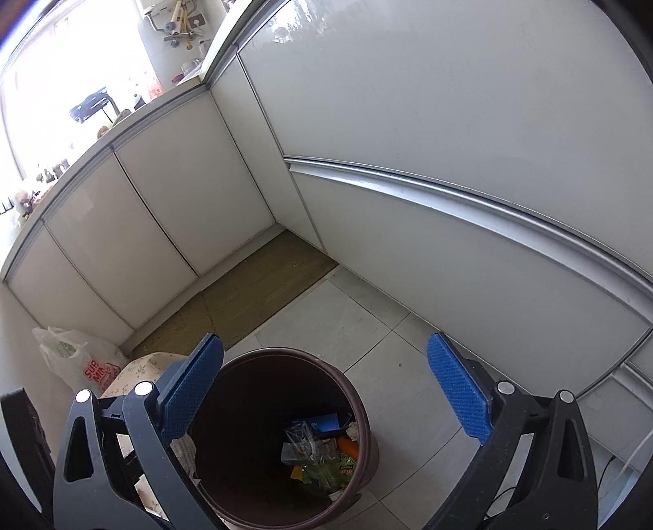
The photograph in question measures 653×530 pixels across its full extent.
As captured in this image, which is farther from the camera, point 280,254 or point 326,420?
point 280,254

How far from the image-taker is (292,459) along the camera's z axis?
395 millimetres

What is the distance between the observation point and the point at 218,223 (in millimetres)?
910

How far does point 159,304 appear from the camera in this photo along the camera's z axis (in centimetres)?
88.2

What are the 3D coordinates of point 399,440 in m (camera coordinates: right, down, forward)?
(0.149, 0.355, 0.409)

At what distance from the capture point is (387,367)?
542 millimetres

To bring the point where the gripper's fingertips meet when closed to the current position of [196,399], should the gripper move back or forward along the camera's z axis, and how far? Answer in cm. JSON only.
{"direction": "back", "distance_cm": 5.4}

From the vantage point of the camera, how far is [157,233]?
776 millimetres

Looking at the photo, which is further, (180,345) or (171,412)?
(180,345)

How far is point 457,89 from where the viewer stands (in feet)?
0.531

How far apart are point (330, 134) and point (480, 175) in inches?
9.74

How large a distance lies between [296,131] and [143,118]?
619 millimetres

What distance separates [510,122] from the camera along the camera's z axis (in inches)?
5.56

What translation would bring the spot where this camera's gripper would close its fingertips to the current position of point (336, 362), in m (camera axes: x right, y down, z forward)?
(0.023, 0.203, 0.468)

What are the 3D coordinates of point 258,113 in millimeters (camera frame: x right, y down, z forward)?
(-166, -369, 511)

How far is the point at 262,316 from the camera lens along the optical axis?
2.609 ft

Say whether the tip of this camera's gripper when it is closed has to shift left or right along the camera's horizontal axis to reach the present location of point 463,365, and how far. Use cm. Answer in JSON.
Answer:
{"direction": "right", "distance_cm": 5.0}

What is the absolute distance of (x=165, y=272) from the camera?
0.852 metres

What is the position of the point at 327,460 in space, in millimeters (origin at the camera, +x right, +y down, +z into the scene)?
(1, 376, 380)

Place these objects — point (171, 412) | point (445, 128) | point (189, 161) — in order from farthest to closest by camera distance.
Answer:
point (189, 161) > point (445, 128) > point (171, 412)

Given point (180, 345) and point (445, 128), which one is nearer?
point (445, 128)

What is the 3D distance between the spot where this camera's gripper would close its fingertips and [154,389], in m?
0.089

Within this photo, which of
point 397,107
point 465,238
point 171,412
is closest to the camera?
point 171,412

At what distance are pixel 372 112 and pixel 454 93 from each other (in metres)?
0.119

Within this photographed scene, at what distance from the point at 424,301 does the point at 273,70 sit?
1.704 ft

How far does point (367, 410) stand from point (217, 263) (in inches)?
31.79

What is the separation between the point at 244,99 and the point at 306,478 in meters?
0.869
